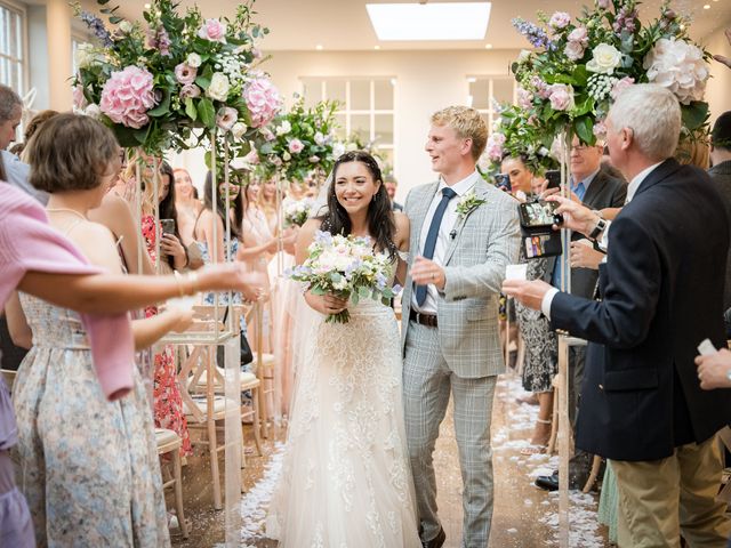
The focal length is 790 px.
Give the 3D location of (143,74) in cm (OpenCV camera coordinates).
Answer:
(-85, -76, 304)

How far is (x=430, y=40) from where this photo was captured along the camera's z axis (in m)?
13.0

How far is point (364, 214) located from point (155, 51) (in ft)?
3.73

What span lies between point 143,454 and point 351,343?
1337mm

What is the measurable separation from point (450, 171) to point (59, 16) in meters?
7.59

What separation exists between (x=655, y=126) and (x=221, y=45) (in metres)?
1.72

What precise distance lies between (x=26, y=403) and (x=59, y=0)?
846 centimetres

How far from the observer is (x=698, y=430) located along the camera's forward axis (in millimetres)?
2436

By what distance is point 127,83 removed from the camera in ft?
9.87

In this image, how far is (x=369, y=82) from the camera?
1423cm

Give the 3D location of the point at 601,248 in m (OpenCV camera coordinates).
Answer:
(0.86, -0.09, 2.90)

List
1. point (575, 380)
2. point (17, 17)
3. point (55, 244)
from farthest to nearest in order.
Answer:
1. point (17, 17)
2. point (575, 380)
3. point (55, 244)

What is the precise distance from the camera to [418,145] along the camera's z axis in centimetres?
1404

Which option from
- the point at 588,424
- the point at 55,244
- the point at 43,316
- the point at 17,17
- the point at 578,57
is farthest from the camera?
the point at 17,17

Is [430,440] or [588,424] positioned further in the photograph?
[430,440]

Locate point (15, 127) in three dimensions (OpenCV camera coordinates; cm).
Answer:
(-147, -61, 333)

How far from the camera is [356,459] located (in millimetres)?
3301

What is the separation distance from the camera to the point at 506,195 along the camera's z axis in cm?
341

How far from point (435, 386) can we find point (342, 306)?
558mm

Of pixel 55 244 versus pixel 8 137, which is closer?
pixel 55 244

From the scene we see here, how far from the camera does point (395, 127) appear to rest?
14094mm

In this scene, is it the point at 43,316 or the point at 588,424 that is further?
the point at 588,424

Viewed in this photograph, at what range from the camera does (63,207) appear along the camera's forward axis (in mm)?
2111
